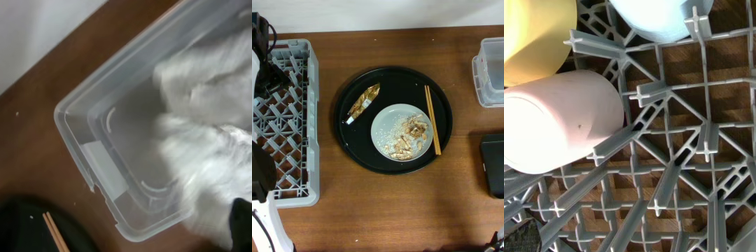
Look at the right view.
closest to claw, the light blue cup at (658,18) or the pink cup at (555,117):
pink cup
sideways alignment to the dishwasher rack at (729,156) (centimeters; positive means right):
6.1
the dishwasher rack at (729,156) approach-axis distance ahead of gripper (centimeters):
14.0
